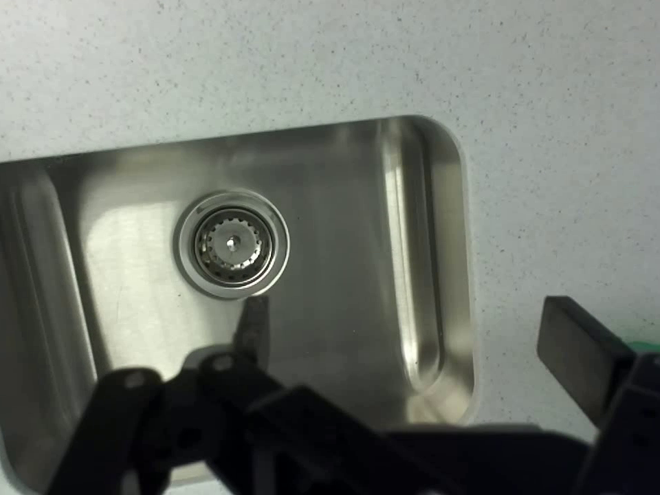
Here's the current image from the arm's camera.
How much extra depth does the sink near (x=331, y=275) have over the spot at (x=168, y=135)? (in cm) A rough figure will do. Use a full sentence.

With the spot at (x=168, y=135) set to zero depth, the sink near (x=331, y=275) sits at 20 cm.

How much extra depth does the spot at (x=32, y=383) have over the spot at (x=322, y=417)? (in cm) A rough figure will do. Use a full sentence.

With the spot at (x=322, y=417) set to zero depth, the spot at (x=32, y=383) sits at 38 cm.

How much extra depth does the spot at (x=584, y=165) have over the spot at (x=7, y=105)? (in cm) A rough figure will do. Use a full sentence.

With the spot at (x=7, y=105) set to zero depth, the spot at (x=584, y=165) sits at 7 cm.

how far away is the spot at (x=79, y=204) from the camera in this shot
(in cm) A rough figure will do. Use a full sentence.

The spot at (x=79, y=204) is at a depth of 49 cm.

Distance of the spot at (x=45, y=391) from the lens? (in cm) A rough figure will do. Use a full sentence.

The photo places the spot at (x=45, y=391) at a depth of 48 cm.

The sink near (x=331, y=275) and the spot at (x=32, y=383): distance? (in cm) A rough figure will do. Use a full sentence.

A straight line from the sink near (x=331, y=275) to the spot at (x=32, y=383) would be 31 cm long.

